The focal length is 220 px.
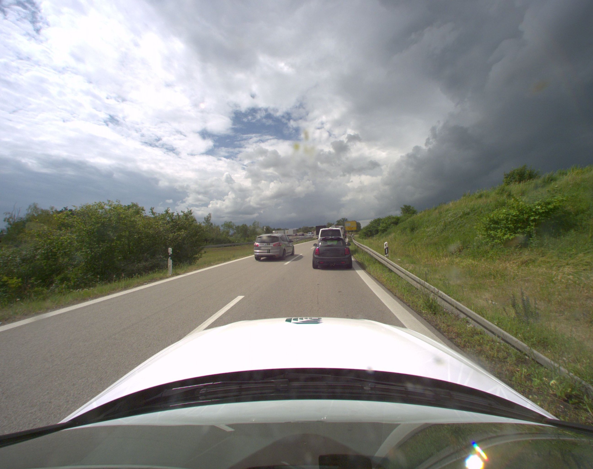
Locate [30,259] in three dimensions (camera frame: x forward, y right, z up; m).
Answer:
(9.76, -11.86, -1.14)

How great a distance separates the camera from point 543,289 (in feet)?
16.1

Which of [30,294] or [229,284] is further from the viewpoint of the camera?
[30,294]

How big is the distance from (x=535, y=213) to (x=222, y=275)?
13.7 metres

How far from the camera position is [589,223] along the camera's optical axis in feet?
28.2

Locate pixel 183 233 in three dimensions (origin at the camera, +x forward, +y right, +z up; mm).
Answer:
(15432, -8178, -43)

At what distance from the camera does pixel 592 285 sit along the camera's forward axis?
442cm

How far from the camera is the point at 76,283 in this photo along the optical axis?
10.3 metres

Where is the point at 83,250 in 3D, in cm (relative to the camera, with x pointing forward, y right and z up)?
(1251, -1224, -96)

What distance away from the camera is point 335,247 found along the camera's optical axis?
9467 mm

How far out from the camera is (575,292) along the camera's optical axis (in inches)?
178

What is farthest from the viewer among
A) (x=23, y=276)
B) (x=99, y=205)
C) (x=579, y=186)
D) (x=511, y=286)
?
(x=579, y=186)

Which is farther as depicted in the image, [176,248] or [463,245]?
[176,248]

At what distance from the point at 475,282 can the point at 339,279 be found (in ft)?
12.7

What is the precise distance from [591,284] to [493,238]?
27.6 ft

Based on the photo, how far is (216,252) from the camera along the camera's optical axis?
128 ft

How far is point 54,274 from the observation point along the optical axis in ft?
38.0

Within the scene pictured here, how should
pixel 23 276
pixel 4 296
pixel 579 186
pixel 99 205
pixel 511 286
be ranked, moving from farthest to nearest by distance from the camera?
pixel 579 186, pixel 99 205, pixel 23 276, pixel 4 296, pixel 511 286

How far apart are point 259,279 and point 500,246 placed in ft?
37.5

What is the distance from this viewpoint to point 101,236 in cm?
1238

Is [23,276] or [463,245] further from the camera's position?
[463,245]

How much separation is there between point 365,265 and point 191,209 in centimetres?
1517

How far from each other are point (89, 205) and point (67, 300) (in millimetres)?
8608
